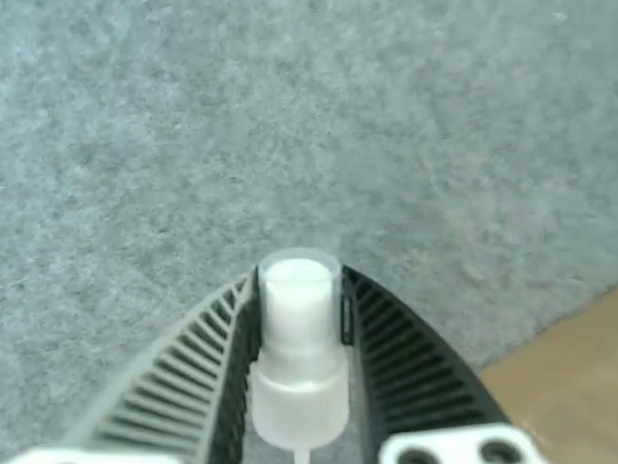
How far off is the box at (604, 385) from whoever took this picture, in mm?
It's roughly 318mm from the lens.
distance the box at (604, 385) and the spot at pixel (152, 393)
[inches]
My estimate is 12.5in.
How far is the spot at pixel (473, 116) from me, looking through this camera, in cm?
Somewhere near 28.1cm.
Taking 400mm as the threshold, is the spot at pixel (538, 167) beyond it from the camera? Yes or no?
No.
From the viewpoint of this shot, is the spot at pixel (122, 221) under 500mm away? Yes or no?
Yes.
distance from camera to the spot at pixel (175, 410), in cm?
8.8cm.
